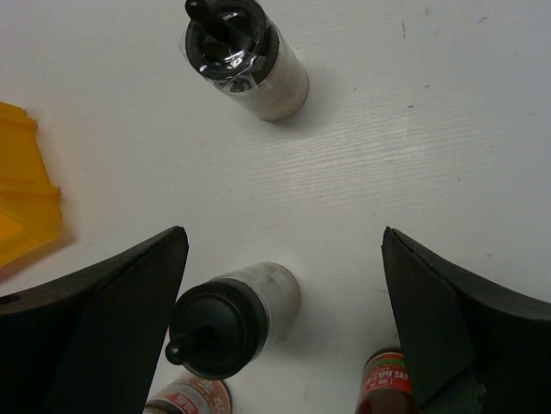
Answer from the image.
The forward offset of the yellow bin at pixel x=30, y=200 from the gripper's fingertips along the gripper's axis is 5.8 inches.
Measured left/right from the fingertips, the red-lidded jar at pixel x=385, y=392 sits 2.4 inches right.
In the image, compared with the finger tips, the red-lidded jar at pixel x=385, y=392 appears lower.
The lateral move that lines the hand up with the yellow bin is 10.7 inches left.
